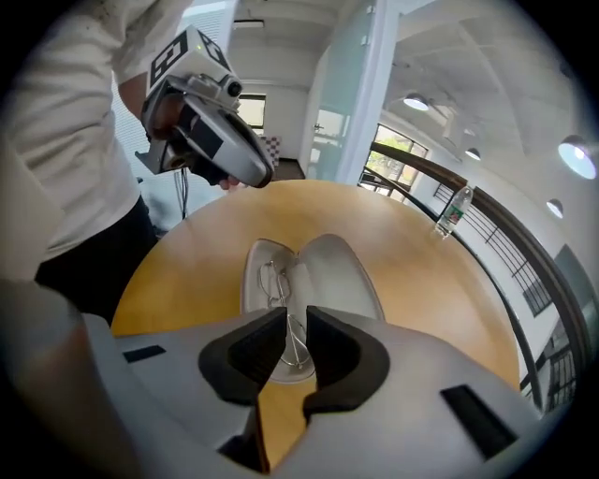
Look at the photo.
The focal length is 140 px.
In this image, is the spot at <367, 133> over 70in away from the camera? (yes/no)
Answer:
No.
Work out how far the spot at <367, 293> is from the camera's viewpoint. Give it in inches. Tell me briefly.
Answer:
The spot at <367, 293> lies at roughly 5.4in from the camera.
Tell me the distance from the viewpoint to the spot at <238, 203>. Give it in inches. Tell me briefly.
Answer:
Along the camera's viewing axis, the spot at <238, 203> is 13.4in out.
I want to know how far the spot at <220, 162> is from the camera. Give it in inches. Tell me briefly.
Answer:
The camera sees the spot at <220, 162> at a depth of 4.5in.
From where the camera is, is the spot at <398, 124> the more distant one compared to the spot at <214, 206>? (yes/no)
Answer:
Yes.
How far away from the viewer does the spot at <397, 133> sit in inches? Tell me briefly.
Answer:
The depth of the spot at <397, 133> is 121.2in.
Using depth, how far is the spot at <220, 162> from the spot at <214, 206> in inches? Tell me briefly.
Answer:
Taking depth into account, the spot at <220, 162> and the spot at <214, 206> are 9.8in apart.
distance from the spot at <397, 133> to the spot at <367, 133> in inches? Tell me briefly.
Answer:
The estimated distance from the spot at <367, 133> to the spot at <397, 133> is 159.0in.
